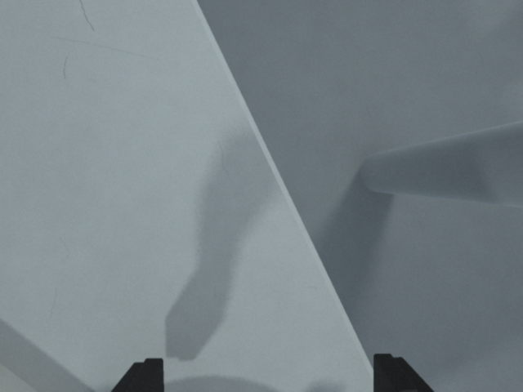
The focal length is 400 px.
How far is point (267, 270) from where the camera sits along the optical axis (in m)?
0.14

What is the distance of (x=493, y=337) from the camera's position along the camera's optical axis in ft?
3.04

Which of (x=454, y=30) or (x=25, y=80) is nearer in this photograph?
(x=25, y=80)

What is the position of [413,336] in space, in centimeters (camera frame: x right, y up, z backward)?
(35.0, -32.2, -92.5)

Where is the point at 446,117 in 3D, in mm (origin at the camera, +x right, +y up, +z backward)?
(416, 177, -905)

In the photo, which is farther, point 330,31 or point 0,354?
point 330,31

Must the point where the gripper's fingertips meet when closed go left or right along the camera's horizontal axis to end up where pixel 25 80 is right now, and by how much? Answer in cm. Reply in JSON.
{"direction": "left", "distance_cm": 8.5}

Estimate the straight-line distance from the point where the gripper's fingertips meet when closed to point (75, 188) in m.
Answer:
0.09

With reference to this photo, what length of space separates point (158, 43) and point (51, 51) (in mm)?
37

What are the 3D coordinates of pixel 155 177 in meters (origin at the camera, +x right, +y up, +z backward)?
(-0.038, 0.007, -0.143)

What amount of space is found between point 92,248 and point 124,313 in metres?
0.03

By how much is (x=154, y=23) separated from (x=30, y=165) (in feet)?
0.22

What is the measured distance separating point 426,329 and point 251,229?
3.005ft

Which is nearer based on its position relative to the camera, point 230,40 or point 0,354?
point 0,354

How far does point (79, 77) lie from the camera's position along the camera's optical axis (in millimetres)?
142

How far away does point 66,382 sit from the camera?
0.479 feet

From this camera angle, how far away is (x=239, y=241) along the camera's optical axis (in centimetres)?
14.5

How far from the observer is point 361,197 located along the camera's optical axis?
0.91m

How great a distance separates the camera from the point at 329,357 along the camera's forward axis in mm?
147

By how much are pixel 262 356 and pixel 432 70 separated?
0.91m

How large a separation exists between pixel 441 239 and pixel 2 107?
3.055ft

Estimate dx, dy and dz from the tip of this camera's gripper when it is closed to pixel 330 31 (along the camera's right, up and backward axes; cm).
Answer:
(15.1, 42.6, -76.2)

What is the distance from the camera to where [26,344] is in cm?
14.5

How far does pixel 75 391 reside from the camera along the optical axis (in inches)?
5.76
